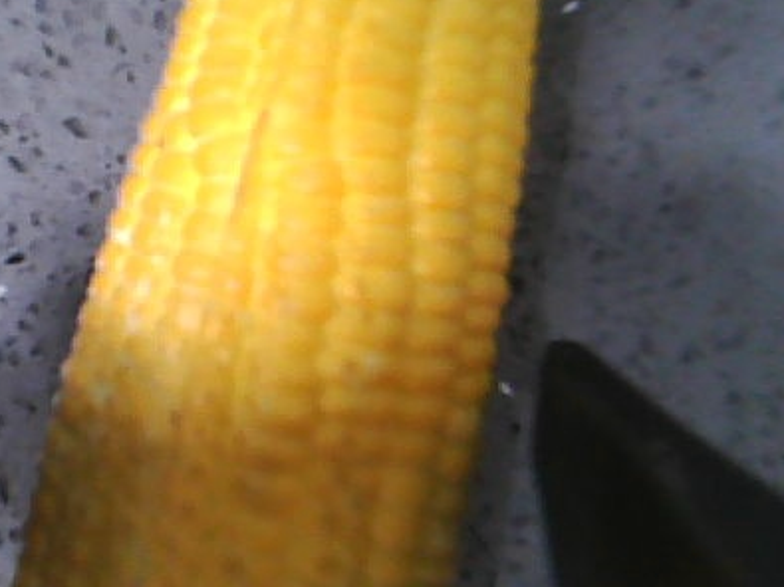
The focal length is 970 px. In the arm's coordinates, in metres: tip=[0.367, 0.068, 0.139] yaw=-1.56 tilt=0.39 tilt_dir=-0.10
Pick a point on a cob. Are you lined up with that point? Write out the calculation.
Cob: at (326, 276)
Spot straight below the gripper: (260, 419)
Error right in the picture ~ 0.006 m
Error up in the picture ~ 0.019 m
Picture right, in the arm's axes = (cos(yaw), sin(yaw)) = (cos(-1.56), sin(-1.56)) = (0.011, -1.000)
Picture up, in the arm's axes = (-sin(yaw), cos(yaw)) = (1.000, 0.011)
Move = error right * picture right + error up * picture up = 0.006 * (0.011, -1.000) + 0.019 * (1.000, 0.011) = (0.019, -0.006) m
New position = tip + move = (0.367, 0.068) + (0.019, -0.006) = (0.386, 0.062) m
Distance to move = sqrt(0.019**2 + (-0.006)**2) = 0.01992 m
Lined up (within 0.02 m)? 0.01992 < 0.02, so yes
